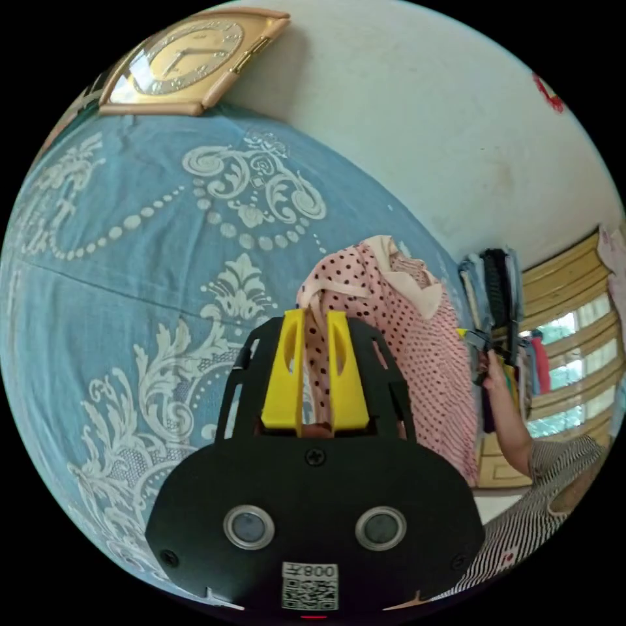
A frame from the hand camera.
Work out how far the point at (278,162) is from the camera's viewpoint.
It's 23.5 centimetres away.
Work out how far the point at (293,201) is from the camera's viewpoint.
It's 22.6 centimetres away.
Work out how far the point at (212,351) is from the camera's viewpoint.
It's 12.9 centimetres away.
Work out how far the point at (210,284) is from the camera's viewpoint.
It's 14.1 centimetres away.
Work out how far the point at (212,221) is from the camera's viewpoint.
It's 15.5 centimetres away.
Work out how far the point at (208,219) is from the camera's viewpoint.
It's 15.2 centimetres away.
